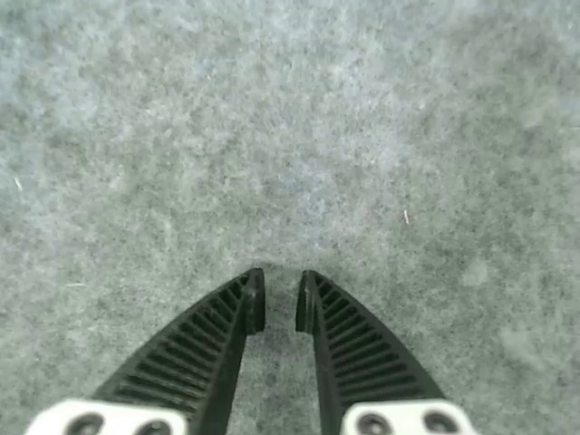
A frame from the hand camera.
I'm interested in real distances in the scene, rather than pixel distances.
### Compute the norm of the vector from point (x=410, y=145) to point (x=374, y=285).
4.5 cm

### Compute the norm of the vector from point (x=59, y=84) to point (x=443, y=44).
11.4 cm

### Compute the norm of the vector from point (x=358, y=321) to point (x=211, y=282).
4.7 cm

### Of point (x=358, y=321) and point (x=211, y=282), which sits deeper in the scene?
point (x=211, y=282)

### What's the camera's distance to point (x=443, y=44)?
12.6 cm

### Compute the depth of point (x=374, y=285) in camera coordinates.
12.8 cm

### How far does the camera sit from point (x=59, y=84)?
11.6 cm

